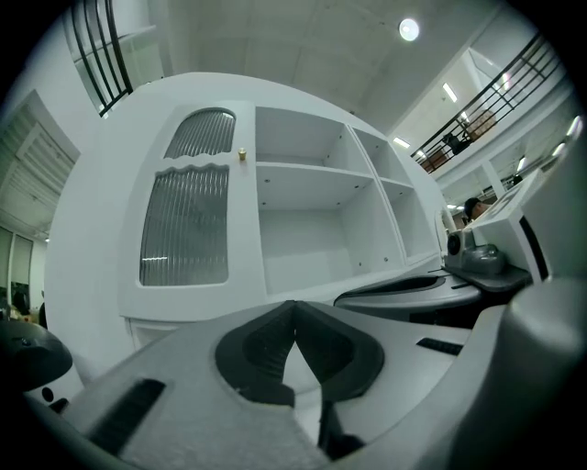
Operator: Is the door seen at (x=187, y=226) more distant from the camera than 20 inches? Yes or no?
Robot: no
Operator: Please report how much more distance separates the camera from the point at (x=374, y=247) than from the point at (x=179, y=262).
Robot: approximately 9.7 inches
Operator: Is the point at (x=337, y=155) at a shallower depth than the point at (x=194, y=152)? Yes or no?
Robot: no
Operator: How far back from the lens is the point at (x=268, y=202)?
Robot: approximately 19.0 inches
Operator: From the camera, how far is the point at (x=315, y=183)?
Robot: approximately 16.4 inches
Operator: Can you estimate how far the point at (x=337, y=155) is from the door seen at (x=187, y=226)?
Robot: approximately 25.8 inches
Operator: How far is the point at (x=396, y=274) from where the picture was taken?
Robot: approximately 12.9 inches
